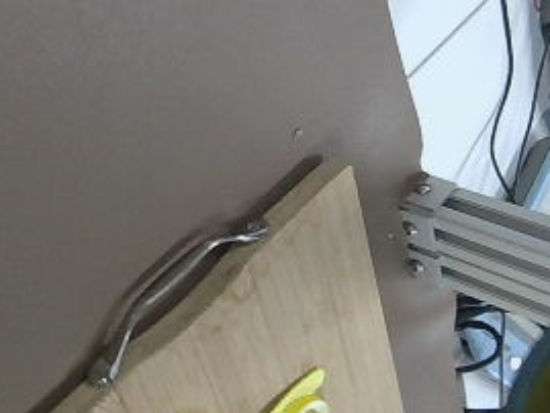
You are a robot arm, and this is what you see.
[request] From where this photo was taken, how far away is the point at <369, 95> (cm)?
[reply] Around 51.8cm.
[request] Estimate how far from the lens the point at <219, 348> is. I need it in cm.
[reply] Somewhere near 46.1cm.
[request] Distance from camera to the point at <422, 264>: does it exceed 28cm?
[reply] yes
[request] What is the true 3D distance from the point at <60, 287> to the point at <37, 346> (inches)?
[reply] Around 1.0in.
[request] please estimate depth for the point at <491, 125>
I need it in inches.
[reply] The point at <491, 125> sits about 33.7in away.
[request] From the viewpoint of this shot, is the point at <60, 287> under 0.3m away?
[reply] no
